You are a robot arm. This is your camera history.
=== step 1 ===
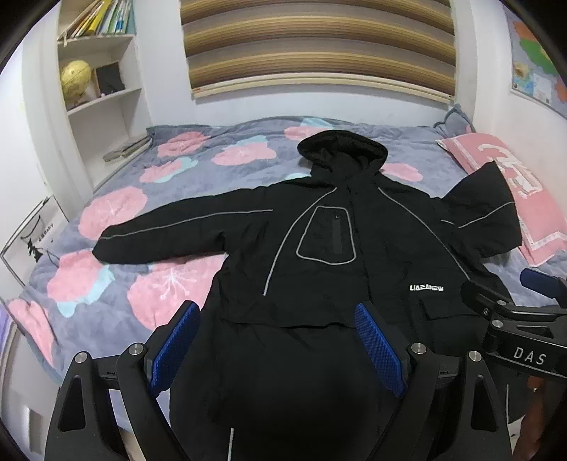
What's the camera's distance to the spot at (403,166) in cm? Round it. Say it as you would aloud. Sixty-four centimetres
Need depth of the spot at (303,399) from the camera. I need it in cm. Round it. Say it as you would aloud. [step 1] Nineteen centimetres
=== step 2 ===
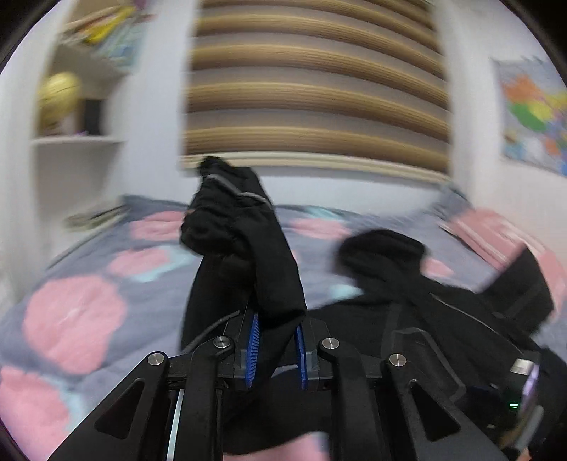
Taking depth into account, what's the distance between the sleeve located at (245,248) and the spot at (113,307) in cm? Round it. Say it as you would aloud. Forty-three centimetres
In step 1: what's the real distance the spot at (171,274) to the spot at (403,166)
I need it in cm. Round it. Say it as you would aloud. Seventy-five centimetres
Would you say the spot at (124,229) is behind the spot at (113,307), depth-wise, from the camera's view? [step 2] Yes
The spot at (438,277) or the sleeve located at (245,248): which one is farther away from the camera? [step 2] The spot at (438,277)
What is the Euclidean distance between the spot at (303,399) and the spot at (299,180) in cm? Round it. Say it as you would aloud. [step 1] Forty-eight centimetres
